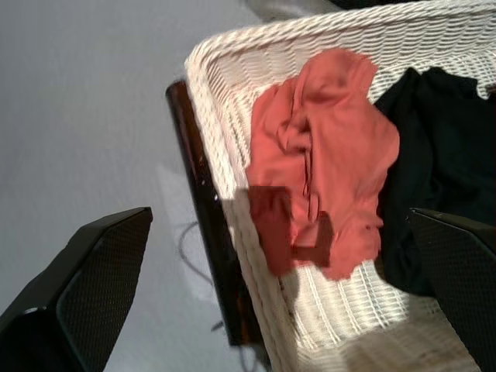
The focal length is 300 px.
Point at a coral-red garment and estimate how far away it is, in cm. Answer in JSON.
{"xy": [322, 154], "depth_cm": 23.5}
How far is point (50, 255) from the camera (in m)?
0.646
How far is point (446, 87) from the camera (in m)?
0.290
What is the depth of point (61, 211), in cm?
66.6
